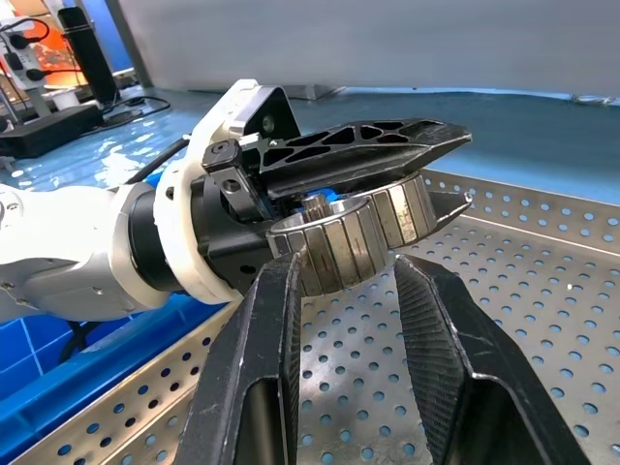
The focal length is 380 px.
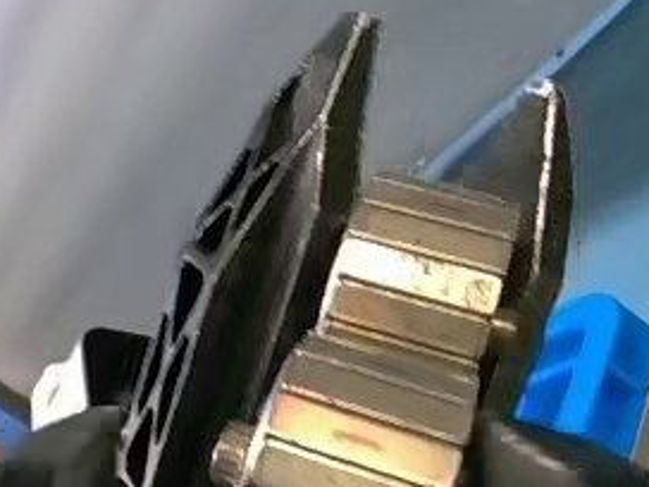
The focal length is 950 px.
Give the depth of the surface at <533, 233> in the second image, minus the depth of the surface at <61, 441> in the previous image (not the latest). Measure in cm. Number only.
-5.9
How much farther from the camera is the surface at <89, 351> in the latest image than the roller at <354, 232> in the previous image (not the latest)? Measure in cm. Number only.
9.3
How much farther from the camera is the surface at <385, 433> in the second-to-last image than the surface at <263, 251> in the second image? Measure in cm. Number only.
8.3
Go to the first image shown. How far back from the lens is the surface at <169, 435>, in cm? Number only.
21.6
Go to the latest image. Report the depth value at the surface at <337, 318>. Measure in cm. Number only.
10.9
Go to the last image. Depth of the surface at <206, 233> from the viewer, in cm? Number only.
12.4
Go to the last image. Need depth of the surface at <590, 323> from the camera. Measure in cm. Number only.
31.6
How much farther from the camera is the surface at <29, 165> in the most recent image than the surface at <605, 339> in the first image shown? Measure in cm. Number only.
72.8
